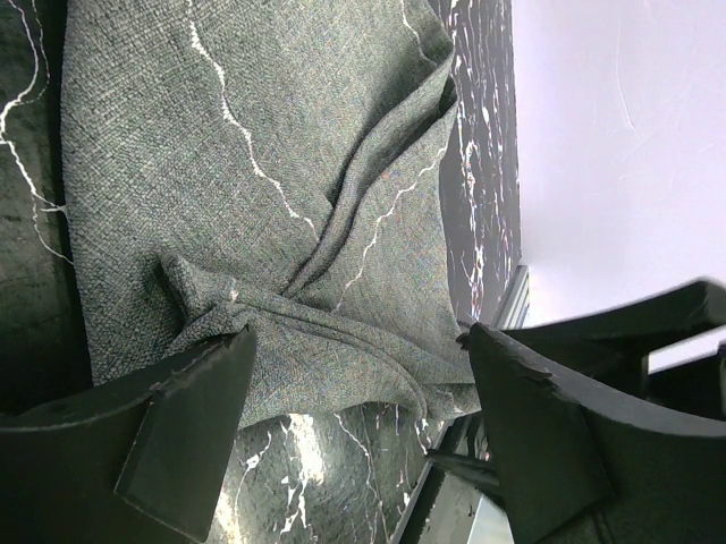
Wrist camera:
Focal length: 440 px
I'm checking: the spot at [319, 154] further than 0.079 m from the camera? yes
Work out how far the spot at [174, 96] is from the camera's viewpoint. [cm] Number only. 12.5
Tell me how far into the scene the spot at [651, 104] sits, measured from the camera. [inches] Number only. 23.0
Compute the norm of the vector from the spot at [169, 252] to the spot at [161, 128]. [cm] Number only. 3.5
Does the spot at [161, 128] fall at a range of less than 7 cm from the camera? no
